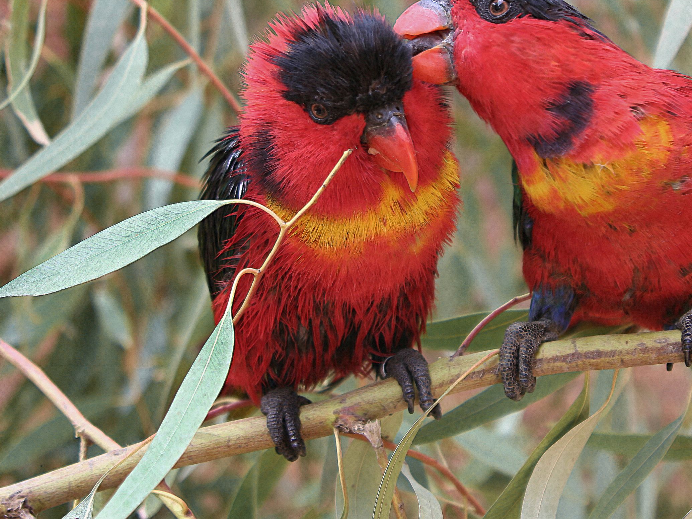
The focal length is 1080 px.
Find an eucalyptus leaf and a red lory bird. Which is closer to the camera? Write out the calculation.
Eucalyptus leaf: pixel (108, 250), depth ≈ 27.4 cm
Red lory bird: pixel (353, 221), depth ≈ 32.9 cm
Compare the depths: 27.4 < 32.9
Answer: eucalyptus leaf
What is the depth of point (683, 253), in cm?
33.8
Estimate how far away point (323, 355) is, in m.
0.364
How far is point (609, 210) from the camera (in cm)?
32.7
